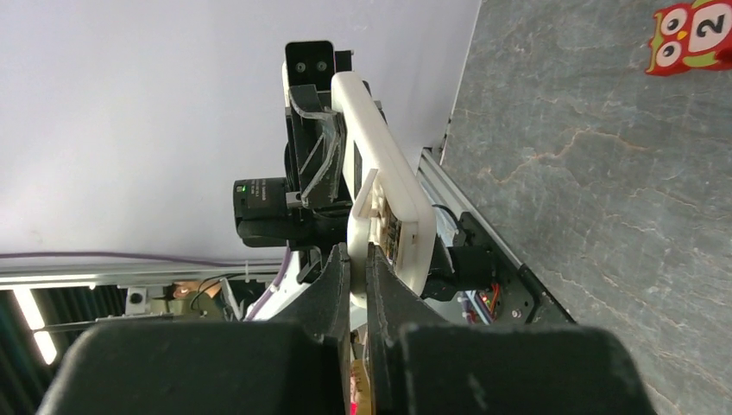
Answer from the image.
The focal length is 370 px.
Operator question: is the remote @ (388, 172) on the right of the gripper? yes
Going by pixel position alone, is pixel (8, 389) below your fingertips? yes
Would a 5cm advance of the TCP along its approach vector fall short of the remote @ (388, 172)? no
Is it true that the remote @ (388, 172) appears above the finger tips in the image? yes
